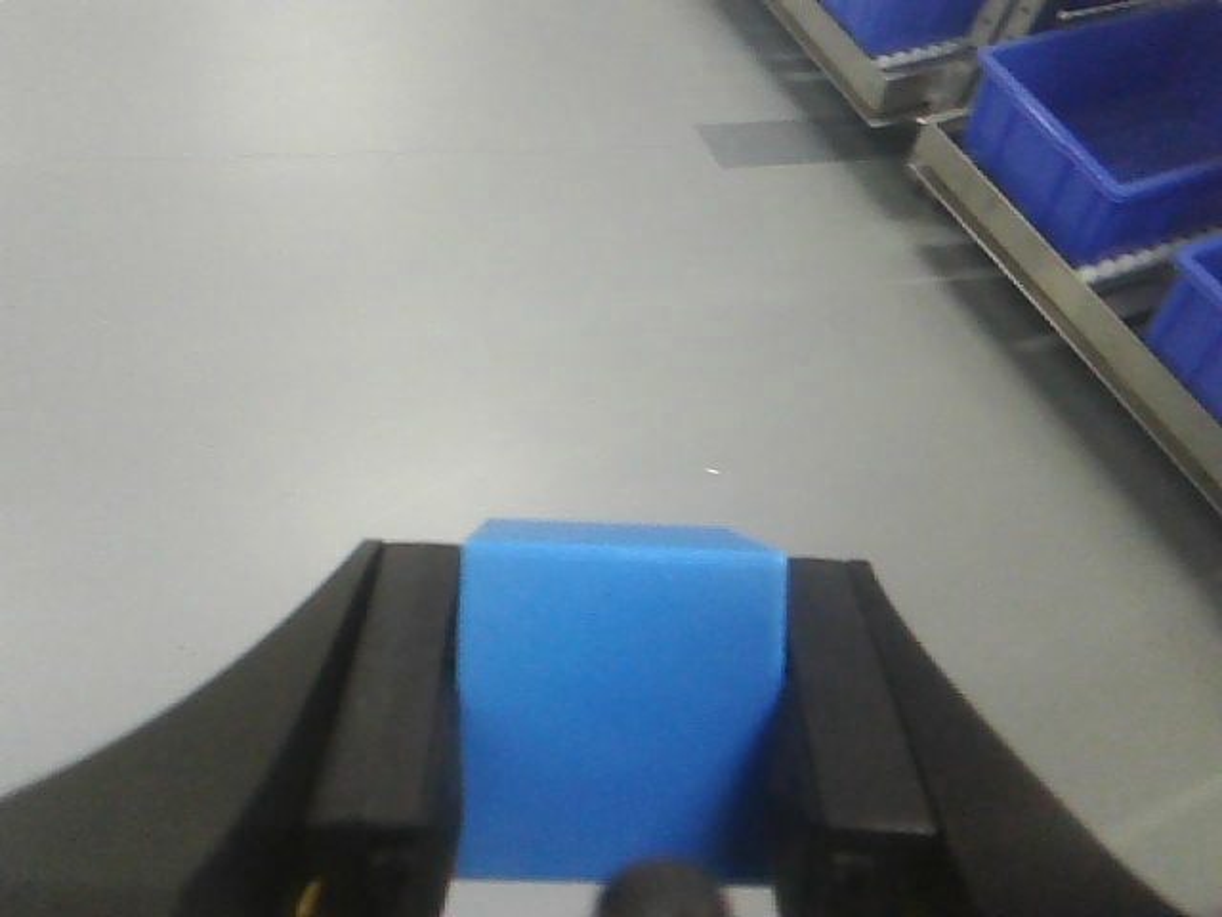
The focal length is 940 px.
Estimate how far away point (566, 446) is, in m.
1.320
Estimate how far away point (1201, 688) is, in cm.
127.7
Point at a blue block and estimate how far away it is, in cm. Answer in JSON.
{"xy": [623, 700], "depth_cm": 12.1}
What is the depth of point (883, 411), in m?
1.478
